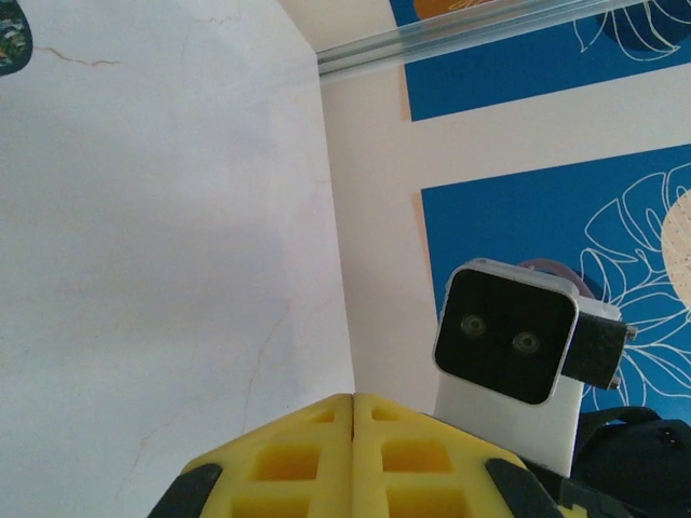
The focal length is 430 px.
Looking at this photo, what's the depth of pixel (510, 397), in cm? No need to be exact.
approx. 15 cm
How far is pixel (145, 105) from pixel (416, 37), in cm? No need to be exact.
approx. 52 cm
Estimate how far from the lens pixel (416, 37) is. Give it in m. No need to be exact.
approx. 0.66 m
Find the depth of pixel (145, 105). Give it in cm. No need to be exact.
approx. 27 cm
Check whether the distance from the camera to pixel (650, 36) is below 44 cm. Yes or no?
no
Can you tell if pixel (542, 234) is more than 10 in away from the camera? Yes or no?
yes
